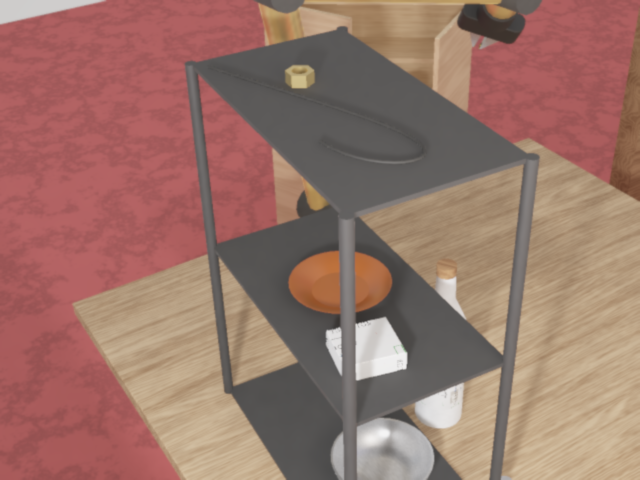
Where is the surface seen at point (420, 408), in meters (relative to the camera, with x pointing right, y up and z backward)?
(0.163, -0.273, -1.506)

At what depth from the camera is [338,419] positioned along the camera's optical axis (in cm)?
152.1

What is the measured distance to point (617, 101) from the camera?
4355 mm

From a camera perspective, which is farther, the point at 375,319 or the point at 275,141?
the point at 375,319

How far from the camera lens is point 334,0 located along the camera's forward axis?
1.495m

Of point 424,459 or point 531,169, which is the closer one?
point 531,169

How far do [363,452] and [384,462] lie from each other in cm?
3.7

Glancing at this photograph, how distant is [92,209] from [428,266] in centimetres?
216.9

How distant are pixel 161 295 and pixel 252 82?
73.3 cm

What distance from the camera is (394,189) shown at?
38.19 inches

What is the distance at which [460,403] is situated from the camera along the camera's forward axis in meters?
1.501

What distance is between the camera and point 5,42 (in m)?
5.164

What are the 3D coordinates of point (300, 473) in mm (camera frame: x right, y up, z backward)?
(-30, -359, -1430)

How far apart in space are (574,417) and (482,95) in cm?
311.1

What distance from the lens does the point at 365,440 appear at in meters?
1.459

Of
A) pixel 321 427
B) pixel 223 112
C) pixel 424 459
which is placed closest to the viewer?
pixel 424 459

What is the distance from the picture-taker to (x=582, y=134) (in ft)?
13.463

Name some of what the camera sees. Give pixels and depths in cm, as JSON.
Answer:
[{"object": "nut", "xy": [299, 76], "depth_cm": 116.6}, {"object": "box", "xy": [371, 349], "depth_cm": 117.2}]
